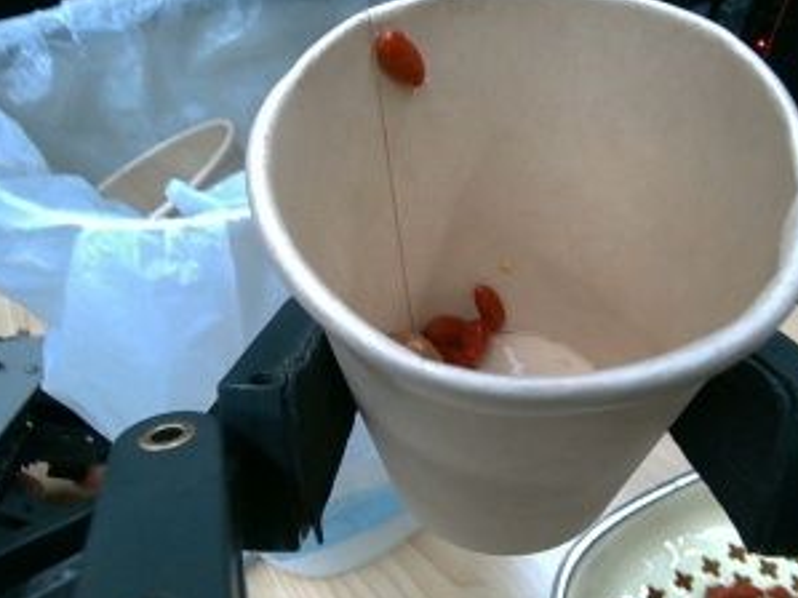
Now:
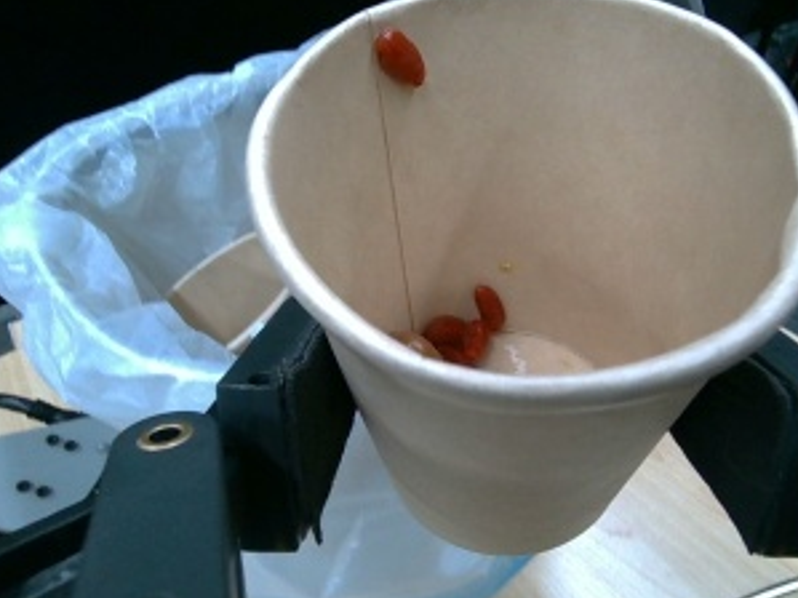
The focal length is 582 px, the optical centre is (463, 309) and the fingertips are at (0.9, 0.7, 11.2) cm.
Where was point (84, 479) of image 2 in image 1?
[11, 396]
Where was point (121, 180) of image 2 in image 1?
[36, 80]
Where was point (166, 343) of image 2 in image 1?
[73, 199]
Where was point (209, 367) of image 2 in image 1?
[118, 217]
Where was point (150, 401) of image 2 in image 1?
[58, 260]
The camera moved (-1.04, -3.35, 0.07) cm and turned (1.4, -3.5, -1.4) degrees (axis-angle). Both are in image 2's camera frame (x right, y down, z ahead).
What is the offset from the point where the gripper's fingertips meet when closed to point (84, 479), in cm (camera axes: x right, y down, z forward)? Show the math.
Same point in image 1: (11, 396)
Lens distortion: small
Without the rotation = (11, 396) rotated by (-1.4, 3.5, 1.4) degrees = (62, 396)
Disparity in y = 396 - 479 = -83 px
Pixels from centre = 396 - 309 = 87 px
Depth = (focal length * move down - pixels from centre * move ahead) / disparity = (582 * (-3.35) - 87 * 0.07) / (-83) = (-1949.7 - 6.09) / (-83) = -1955.79 / (-83) = 23.6 cm
Right of the camera ≈ -15.5 cm
Down from the camera ≈ 7.0 cm
From the fingertips = (right, down, depth) - fingertips = (-15.5, 7.0, 23.6) - (0.9, 0.7, 11.2) = (-16.4, 6.3, 12.4) cm
Is that point where the fingertips would close? no
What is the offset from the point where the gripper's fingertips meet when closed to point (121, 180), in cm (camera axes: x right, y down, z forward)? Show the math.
Same point in image 1: (36, 80)
Lens distortion: small
Without the rotation = (36, 80) rotated by (-1.4, 3.5, 1.4) degrees = (97, 96)
Disparity in y = 96 - 180 = -84 px
Pixels from centre = 96 - 309 = -213 px
Depth = (focal length * move down - pixels from centre * move ahead) / disparity = (582 * (-3.35) - (-213) * 0.07) / (-84) = (-1949.7 - (-14.91)) / (-84) = -1934.79 / (-84) = 23.0 cm
Right of the camera = (x - centre x) * depth / focal length = (121 - 463) * 23.0 / 582 = -13.5 cm
Down from the camera = (y - centre y) * depth / focal length = (180 - 309) * 23.0 / 582 = -5.1 cm
From the fingertips = (right, down, depth) - fingertips = (-13.5, -5.1, 23.0) - (0.9, 0.7, 11.2) = (-14.4, -5.8, 11.8) cm
Is that point where the fingertips would close? no
